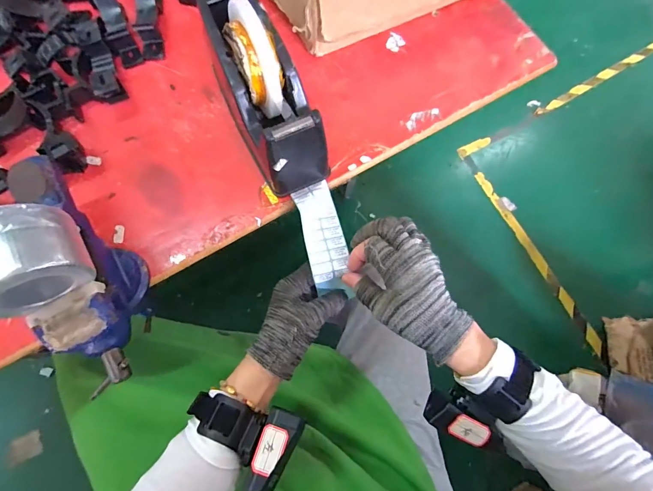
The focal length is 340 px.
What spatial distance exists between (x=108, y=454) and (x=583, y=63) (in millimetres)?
1856

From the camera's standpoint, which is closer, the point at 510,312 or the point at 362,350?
the point at 362,350

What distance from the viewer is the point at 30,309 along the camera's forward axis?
247mm

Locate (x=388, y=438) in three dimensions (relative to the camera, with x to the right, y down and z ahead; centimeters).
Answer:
(8.4, 26.1, 46.3)

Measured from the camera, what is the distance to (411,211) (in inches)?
50.38

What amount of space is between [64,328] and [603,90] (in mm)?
1758

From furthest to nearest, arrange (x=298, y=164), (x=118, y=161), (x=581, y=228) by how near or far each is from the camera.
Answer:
(x=581, y=228), (x=118, y=161), (x=298, y=164)

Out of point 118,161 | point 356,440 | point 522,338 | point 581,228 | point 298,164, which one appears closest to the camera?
point 298,164

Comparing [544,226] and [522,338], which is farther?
[544,226]

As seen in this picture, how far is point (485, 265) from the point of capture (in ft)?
4.027

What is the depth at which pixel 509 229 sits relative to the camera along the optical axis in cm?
120.4

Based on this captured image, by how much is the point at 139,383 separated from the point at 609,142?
1.663 metres

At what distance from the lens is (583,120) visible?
130.9 cm

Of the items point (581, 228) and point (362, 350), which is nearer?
point (362, 350)

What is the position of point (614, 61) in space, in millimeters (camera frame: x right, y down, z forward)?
(1120, -717, 1334)

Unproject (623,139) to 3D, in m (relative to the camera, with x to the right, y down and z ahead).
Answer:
(1.112, -0.396, 1.284)

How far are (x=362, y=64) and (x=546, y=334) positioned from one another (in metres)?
1.121

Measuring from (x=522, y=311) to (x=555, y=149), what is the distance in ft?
2.272

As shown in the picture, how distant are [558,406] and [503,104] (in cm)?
128.3

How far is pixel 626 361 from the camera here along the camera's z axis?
1.033 metres

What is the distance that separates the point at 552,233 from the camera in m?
1.469

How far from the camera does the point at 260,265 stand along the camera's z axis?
52.0 cm

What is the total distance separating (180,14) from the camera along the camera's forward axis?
464 mm
